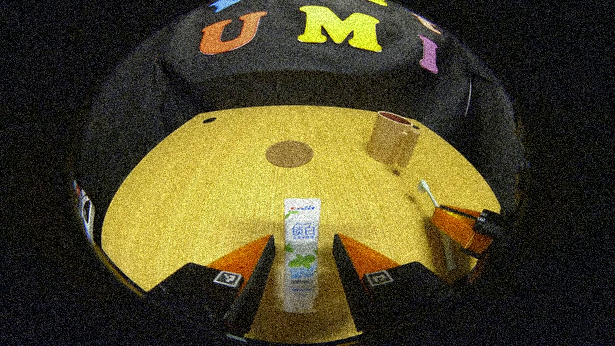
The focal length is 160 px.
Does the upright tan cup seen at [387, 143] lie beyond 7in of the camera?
Yes.
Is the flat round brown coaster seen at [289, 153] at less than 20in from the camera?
Yes.
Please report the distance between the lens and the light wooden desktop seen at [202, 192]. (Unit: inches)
8.4
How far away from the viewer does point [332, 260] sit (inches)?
5.8
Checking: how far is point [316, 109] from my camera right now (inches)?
21.5
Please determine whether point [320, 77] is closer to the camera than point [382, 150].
No.
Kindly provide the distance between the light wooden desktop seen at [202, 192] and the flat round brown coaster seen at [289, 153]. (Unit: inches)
7.3
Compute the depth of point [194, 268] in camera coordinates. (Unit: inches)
2.4
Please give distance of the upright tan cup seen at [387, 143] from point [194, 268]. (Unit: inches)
12.9
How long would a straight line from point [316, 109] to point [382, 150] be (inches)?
14.9
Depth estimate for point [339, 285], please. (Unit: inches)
4.8
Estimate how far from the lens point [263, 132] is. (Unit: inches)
14.9
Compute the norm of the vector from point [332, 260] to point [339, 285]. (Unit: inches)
1.5
